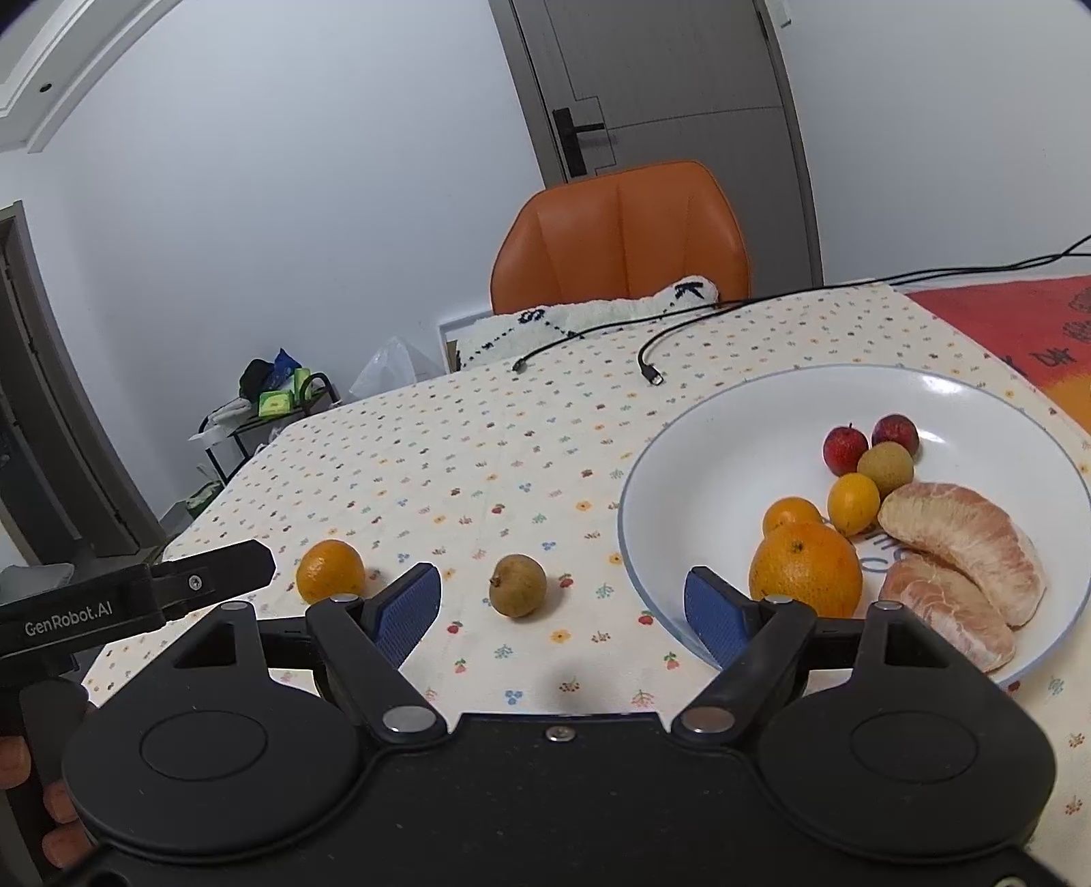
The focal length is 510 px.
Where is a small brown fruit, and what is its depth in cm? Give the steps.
Pixel: (517, 585)
Opposite edges: (518, 553), (518, 619)
Size in the image = 619 - 553 = 66 px
Actual size ≈ 2.9 cm
Depth = focal length · actual size / size in the image = 510 · 2.9 / 66 = 22.4 cm
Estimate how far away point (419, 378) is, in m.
1.597
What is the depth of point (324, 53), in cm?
121.1
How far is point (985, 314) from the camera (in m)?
0.335
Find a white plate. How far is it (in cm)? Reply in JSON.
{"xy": [723, 424], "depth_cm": 25.0}
